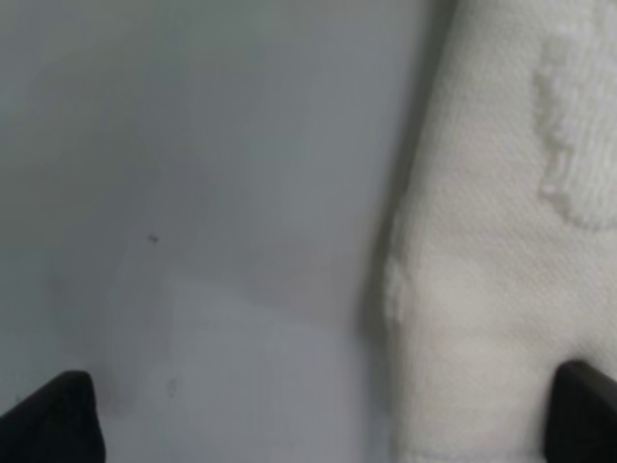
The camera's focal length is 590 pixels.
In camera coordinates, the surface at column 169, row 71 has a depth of 4.2 inches.
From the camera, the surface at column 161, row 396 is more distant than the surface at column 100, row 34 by 1.2 inches.
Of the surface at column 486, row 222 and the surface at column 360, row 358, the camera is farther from the surface at column 360, row 358.
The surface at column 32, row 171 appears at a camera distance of 4.6 inches.
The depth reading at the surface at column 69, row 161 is 4.6 inches.
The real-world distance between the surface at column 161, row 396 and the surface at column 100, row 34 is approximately 3.1 inches.
